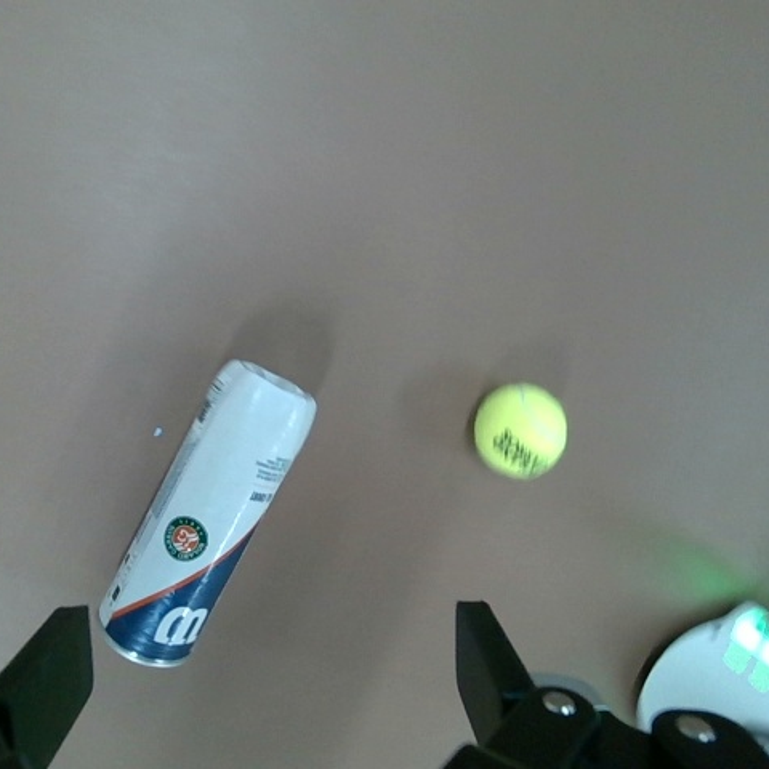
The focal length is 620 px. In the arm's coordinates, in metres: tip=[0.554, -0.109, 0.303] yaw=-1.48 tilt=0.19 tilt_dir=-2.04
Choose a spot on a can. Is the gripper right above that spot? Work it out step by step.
Can: at (244, 439)
Spot straight below the gripper: (232, 397)
Offset right in the image ≈ 0.006 m
Offset up in the image ≈ -0.026 m
Image right, in the arm's axes = (cos(yaw), sin(yaw)) = (cos(-1.48), sin(-1.48)) = (0.091, -0.996)
Image up, in the arm's axes = (-sin(yaw), cos(yaw)) = (0.996, 0.091)
Move = offset right * image right + offset up * image up = 0.006 * (0.091, -0.996) + (-0.026) * (0.996, 0.091) = (-0.025, -0.008) m
Target = tip + move = (0.554, -0.109) + (-0.025, -0.008) = (0.529, -0.117) m
Distance to move = sqrt((-0.025)^2 + (-0.008)^2) = 0.026 m
Lined up (within 0.02 m)? 0.026 >= 0.02, so no
